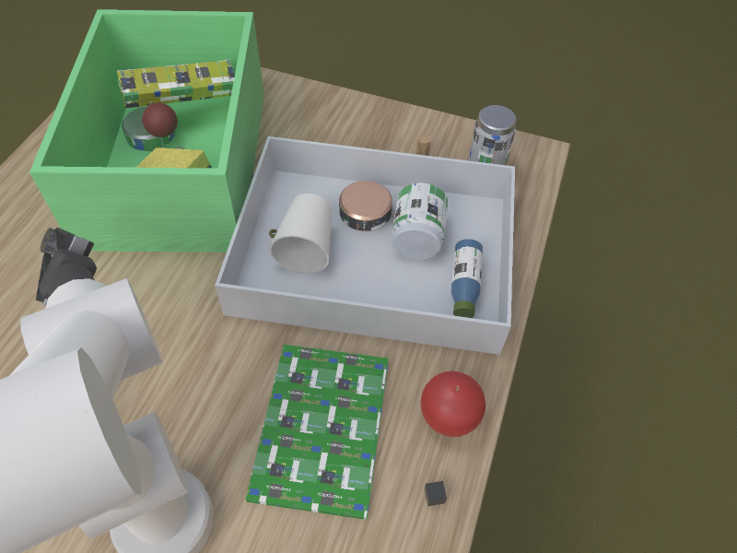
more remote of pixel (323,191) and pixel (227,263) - pixel (323,191)
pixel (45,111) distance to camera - 235.2 cm
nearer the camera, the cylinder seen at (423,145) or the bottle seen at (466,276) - the bottle
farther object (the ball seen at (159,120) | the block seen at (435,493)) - the ball
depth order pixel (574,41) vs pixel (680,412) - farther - pixel (574,41)
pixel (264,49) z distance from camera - 259.8 cm
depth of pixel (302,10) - 276.2 cm
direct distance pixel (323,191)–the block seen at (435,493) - 52.9 cm
